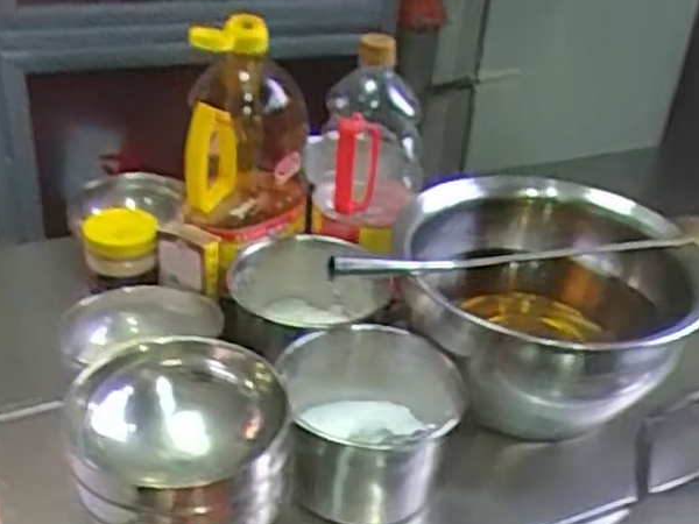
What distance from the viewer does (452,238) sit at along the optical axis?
86.5 centimetres

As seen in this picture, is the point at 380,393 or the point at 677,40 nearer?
the point at 380,393

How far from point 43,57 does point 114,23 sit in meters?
0.191

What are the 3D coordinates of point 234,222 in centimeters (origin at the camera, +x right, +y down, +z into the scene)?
(-11.0, -3.7, 85.6)

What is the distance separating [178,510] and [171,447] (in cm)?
7.5

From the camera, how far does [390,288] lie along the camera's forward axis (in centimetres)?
83.3

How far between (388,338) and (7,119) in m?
0.768

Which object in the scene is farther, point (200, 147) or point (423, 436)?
point (200, 147)

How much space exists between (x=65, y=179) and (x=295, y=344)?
2.730 ft

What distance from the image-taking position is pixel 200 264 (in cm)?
81.3

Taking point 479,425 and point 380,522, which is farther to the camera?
point 479,425

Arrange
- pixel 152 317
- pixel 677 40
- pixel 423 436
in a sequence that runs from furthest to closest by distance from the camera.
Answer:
pixel 677 40 → pixel 152 317 → pixel 423 436

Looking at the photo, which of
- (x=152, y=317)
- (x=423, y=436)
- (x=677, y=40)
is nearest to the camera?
(x=423, y=436)

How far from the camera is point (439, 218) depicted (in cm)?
85.9

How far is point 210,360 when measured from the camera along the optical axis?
66.6 cm

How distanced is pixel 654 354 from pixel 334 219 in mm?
329

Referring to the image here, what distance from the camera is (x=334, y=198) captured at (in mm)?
922

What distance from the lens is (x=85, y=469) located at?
1.874 ft

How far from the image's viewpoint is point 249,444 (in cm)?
62.0

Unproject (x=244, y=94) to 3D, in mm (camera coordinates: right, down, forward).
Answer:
(-95, -150, 802)

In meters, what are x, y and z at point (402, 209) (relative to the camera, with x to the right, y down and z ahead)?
(0.050, -0.050, 0.839)

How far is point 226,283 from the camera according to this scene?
2.754 feet
